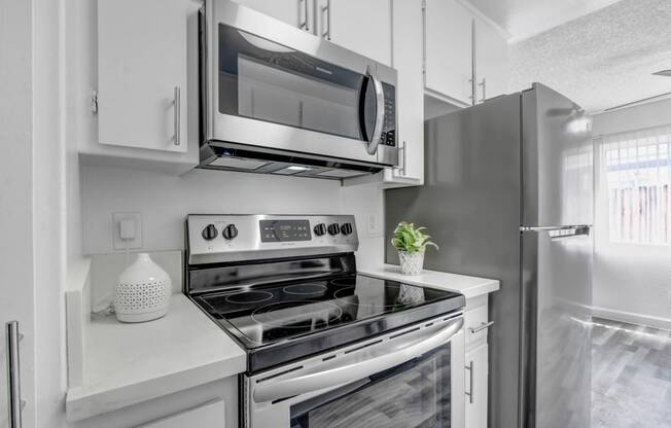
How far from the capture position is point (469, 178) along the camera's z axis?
1.53 metres

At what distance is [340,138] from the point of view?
3.94 ft

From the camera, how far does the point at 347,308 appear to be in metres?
1.04

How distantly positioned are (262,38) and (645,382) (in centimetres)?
334

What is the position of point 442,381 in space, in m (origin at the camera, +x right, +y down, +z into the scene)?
(0.38, 0.60, 1.17)

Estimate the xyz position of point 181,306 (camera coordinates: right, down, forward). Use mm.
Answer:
(-507, 304, 1076)

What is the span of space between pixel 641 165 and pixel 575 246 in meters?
3.10

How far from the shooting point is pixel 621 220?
3787mm

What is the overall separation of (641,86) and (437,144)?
9.51 feet

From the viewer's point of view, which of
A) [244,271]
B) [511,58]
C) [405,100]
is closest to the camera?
[244,271]

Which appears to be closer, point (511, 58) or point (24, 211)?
point (24, 211)

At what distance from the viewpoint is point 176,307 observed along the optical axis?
1063 mm

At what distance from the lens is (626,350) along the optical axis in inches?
117

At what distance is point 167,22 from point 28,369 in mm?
895

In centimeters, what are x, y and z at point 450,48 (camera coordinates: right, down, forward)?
(62, -89, 177)

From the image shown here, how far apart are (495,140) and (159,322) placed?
1.45 metres

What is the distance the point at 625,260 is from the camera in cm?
378

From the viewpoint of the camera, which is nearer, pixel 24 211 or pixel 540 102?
pixel 24 211

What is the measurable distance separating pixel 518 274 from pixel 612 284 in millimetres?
3634

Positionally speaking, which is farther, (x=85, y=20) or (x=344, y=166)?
(x=344, y=166)

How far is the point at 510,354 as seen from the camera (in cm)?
136

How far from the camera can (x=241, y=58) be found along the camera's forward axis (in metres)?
0.99

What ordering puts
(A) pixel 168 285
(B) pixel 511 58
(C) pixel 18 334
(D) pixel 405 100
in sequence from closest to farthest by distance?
(C) pixel 18 334, (A) pixel 168 285, (D) pixel 405 100, (B) pixel 511 58
